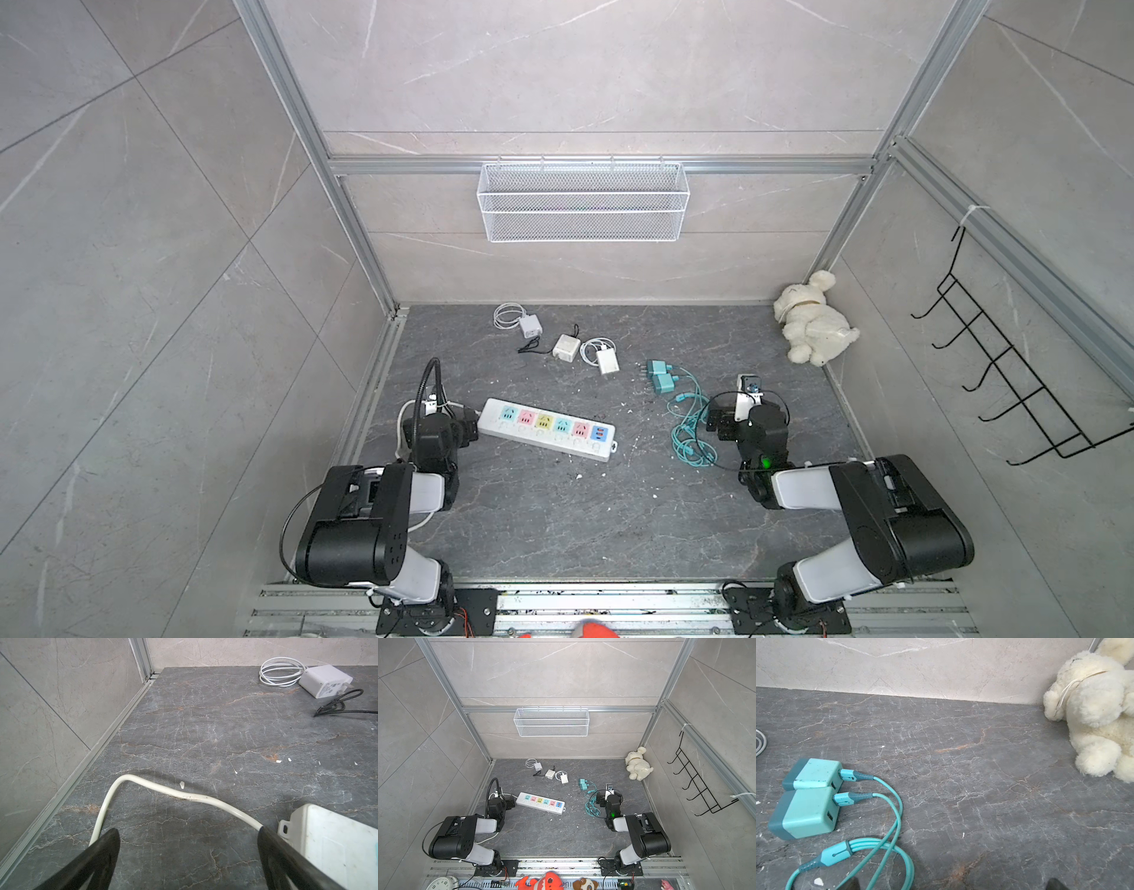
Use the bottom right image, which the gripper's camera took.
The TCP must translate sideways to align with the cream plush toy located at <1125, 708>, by 20.9 centimetres right.
